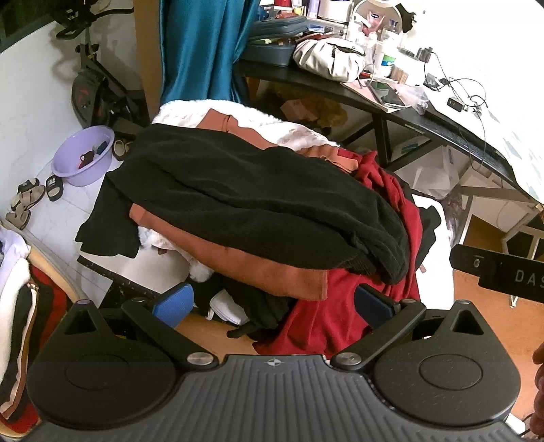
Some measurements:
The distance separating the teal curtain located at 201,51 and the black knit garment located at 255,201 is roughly 17.6 inches.
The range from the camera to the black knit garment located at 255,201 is 17.6 inches.
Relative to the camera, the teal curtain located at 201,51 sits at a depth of 20.9 inches.
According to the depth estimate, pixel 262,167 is 21.8 inches from the camera.
